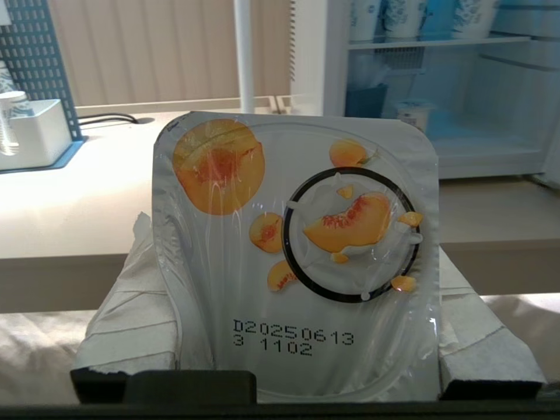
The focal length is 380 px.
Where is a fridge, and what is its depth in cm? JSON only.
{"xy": [519, 86], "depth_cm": 60.5}
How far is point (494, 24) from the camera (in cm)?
63.4
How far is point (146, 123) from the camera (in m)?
0.990
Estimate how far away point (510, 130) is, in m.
0.630
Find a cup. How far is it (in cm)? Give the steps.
Position in the image: (478, 21)
Endpoints: (454, 19), (493, 19)
Apparent span = 493 − 454 = 39 px
True span ≈ 5.6 cm
Distance = focal length × true span ÷ apparent span = 380 × 5.6 ÷ 39 = 54.6 cm
